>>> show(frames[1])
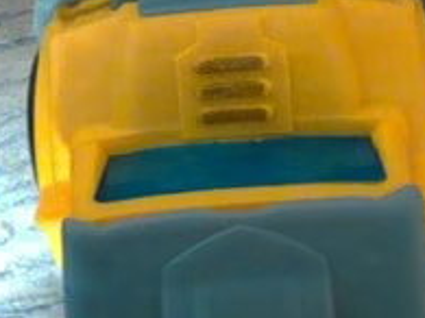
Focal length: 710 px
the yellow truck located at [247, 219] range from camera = 76 mm.
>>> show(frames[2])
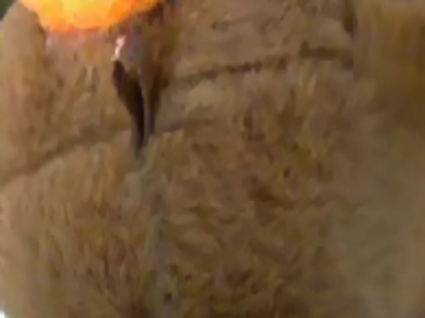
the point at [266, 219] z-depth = 74 mm.
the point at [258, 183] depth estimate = 74 mm.
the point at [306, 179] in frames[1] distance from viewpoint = 81 mm.
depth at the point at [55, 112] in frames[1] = 90 mm.
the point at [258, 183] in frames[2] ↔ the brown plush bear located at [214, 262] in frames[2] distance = 9 mm.
